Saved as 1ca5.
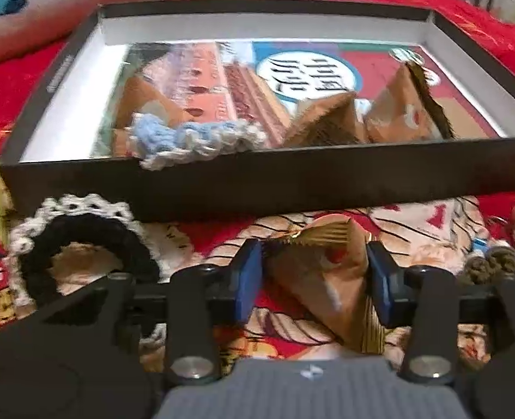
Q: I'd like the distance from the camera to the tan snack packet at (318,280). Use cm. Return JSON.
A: {"value_cm": 13.7}
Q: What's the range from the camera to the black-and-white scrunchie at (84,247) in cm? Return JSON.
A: {"value_cm": 16.9}
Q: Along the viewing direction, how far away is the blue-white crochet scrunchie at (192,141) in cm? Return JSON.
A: {"value_cm": 15.7}
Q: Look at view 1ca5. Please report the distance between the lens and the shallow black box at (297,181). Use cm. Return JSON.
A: {"value_cm": 18.3}
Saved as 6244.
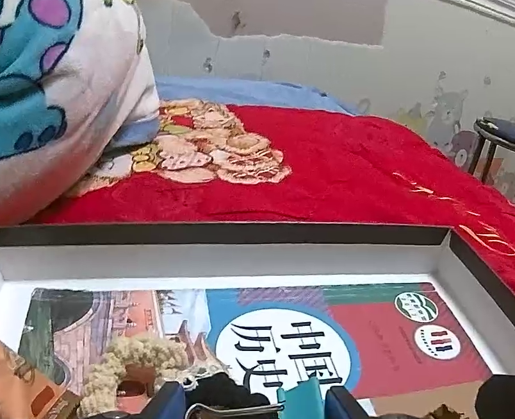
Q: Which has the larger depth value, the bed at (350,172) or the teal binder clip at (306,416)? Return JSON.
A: {"value": "bed"}
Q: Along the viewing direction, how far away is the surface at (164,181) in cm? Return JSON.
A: {"value_cm": 43.8}
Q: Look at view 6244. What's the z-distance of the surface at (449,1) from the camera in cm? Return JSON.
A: {"value_cm": 127.9}
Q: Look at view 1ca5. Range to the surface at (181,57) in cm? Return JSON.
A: {"value_cm": 30.0}
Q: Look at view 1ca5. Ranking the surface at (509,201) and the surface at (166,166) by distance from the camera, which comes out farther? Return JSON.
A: {"value": "surface at (509,201)"}
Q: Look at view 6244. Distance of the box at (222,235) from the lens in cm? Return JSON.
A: {"value_cm": 30.0}
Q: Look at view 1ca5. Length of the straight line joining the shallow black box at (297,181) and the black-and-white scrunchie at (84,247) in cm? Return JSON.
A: {"value_cm": 10.1}
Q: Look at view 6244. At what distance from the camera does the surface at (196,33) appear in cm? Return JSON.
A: {"value_cm": 107.9}
